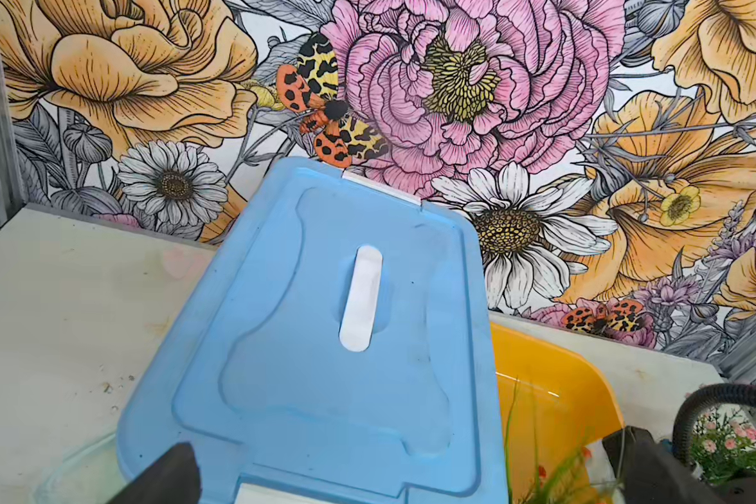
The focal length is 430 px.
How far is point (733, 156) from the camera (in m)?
0.59
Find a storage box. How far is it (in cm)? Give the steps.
Position in the image: (321, 373)
Endpoints: (173, 325), (503, 450)
Apparent size = sqrt((503 - 173)^2 + (450 - 325)^2) = 353 px
Physical size: about 23.5 cm
Distance = focal length * physical size / apparent size = 430 * 23.5 / 353 = 28.6 cm
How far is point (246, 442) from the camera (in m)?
0.25
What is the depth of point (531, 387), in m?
0.59
